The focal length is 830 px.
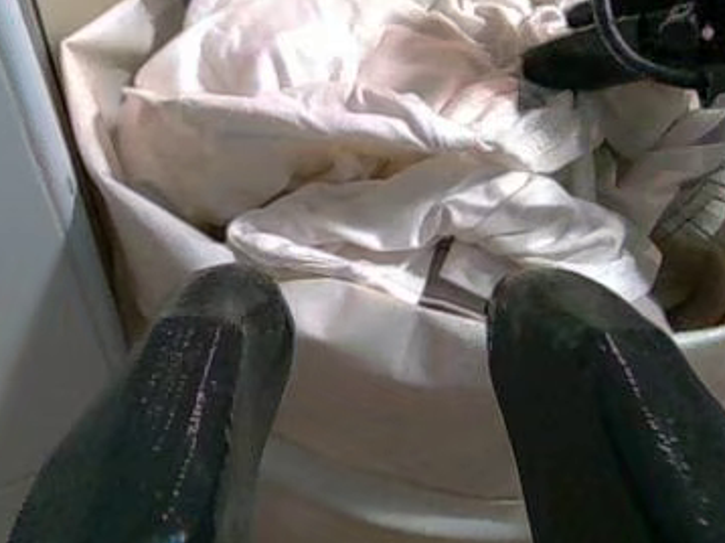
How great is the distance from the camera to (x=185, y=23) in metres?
0.358

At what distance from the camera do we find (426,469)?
0.305m

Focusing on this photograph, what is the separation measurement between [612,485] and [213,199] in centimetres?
26.0

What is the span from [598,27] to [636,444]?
267 millimetres

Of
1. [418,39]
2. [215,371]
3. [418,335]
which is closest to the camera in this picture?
[215,371]

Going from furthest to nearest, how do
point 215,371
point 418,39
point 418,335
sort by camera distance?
point 418,39, point 418,335, point 215,371

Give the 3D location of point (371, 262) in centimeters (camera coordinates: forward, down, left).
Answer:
(29.3, -0.3, -0.3)

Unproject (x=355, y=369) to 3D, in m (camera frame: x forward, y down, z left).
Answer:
(0.279, 0.032, 0.003)

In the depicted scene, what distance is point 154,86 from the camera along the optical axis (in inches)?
12.39

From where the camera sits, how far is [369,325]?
27.6 cm

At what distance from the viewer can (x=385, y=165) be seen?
0.303 m

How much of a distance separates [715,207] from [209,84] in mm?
210

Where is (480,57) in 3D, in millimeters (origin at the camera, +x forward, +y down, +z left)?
(355, -92, -51)

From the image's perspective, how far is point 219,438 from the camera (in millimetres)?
66

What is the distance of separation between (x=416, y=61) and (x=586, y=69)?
70 millimetres

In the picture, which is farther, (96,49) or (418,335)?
(96,49)

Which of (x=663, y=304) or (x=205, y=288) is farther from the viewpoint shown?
(x=663, y=304)

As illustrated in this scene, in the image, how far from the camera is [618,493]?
0.220 feet

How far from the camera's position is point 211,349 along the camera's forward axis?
0.238 ft

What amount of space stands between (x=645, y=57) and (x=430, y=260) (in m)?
0.106

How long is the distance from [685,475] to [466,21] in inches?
13.69

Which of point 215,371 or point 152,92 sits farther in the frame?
point 152,92

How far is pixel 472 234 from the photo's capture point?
0.966 feet
